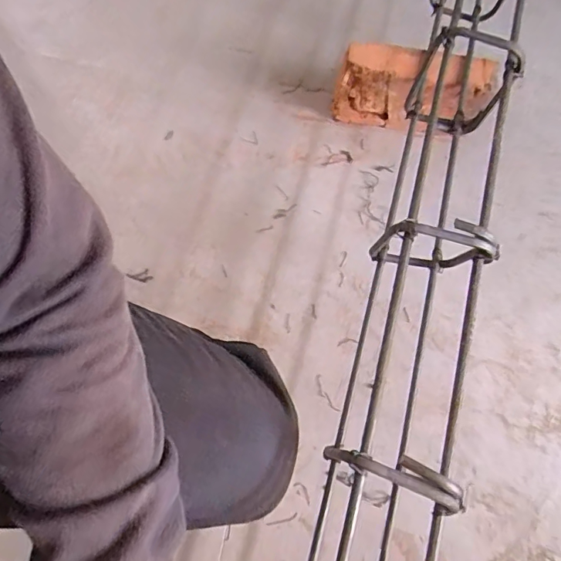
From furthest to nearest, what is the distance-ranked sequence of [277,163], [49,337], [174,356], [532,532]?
[277,163] → [532,532] → [174,356] → [49,337]

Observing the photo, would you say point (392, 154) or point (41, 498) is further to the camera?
point (392, 154)

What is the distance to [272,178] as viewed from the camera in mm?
612

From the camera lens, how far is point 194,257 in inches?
22.59

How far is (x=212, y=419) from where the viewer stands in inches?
12.78

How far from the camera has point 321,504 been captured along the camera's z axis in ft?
1.630

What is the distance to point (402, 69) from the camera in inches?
21.71

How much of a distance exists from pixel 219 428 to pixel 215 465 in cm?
2.6

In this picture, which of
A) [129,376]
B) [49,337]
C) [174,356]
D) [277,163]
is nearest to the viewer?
[49,337]

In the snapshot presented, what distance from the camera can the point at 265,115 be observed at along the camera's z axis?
0.647 metres

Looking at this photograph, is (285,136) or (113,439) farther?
(285,136)

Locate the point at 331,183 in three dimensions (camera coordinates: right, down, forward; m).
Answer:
(0.068, -0.131, 0.624)

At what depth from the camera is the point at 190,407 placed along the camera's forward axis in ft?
1.055

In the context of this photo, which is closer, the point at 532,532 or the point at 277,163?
the point at 532,532

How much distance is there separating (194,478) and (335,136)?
19.09 inches

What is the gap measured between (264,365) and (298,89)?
443 mm

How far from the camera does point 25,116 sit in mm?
200

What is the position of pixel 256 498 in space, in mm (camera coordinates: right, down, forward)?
(-18, 159, 341)

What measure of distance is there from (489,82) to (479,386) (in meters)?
0.377

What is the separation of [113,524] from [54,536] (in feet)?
0.090

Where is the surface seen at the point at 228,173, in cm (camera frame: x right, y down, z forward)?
(-6.9, -14.3, 61.5)

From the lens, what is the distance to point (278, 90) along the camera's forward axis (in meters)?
0.665

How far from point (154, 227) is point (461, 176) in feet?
1.350
